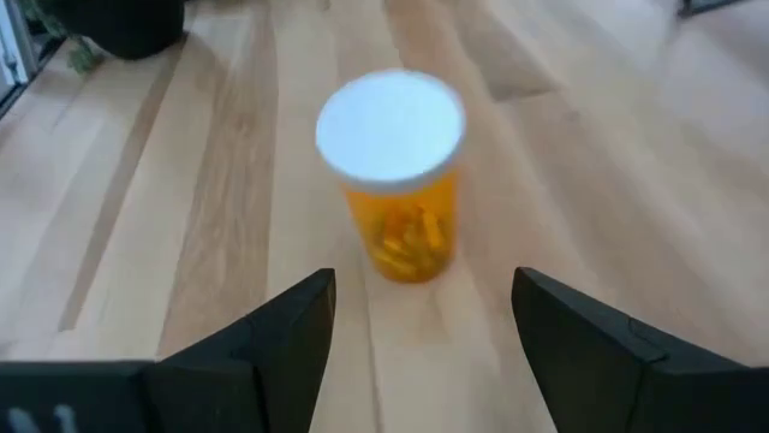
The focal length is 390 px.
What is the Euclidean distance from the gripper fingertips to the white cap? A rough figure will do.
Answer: 2 in
